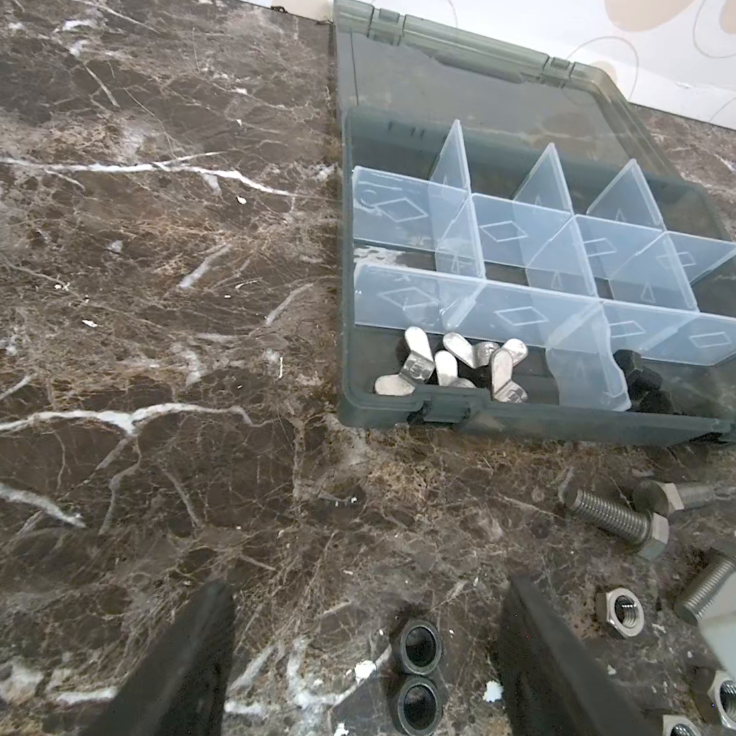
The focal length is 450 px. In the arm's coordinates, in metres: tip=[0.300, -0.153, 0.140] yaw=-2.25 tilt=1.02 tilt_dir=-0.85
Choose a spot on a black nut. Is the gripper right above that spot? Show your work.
Black nut: pixel (416, 701)
Where the gripper would land: (289, 621)
Gap right in the image ~ 0.059 m
Gap up in the image ~ -0.029 m
Image right, in the arm's axes = (cos(yaw), sin(yaw)) = (cos(-2.25), sin(-2.25)) = (-0.628, -0.778)
Image up, in the arm's axes = (-sin(yaw), cos(yaw)) = (0.778, -0.628)
Move = gap right * image right + gap up * image up = 0.059 * (-0.628, -0.778) + (-0.029) * (0.778, -0.628) = (-0.060, -0.028) m
Goal = tip + move = (0.300, -0.153) + (-0.060, -0.028) = (0.240, -0.181) m
Distance to move = sqrt((-0.060)**2 + (-0.028)**2) = 0.066 m
Lined up (within 0.02 m)? 0.066 >= 0.02, so no
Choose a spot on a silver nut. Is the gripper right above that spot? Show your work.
Silver nut: pixel (725, 707)
Where the gripper would land: (289, 621)
Gap right in the image ~ 0.227 m
Gap up in the image ~ -0.036 m
Image right, in the arm's axes = (cos(yaw), sin(yaw)) = (cos(-2.25), sin(-2.25)) = (-0.628, -0.778)
Image up, in the arm's axes = (-sin(yaw), cos(yaw)) = (0.778, -0.628)
Move = gap right * image right + gap up * image up = 0.227 * (-0.628, -0.778) + (-0.036) * (0.778, -0.628) = (-0.171, -0.154) m
Goal = tip + move = (0.300, -0.153) + (-0.171, -0.154) = (0.129, -0.307) m
Distance to move = sqrt((-0.171)**2 + (-0.154)**2) = 0.230 m
Lined up (within 0.02 m)? 0.230 >= 0.02, so no
